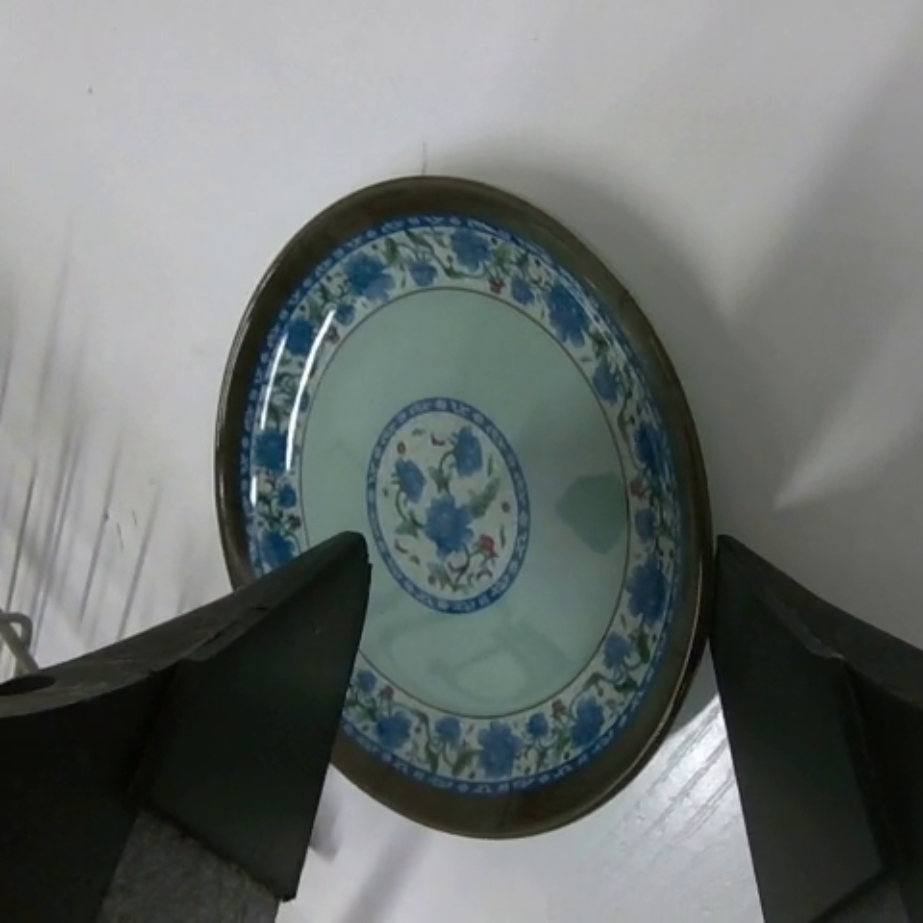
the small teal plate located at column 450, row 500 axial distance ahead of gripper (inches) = 1
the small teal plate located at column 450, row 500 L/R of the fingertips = left
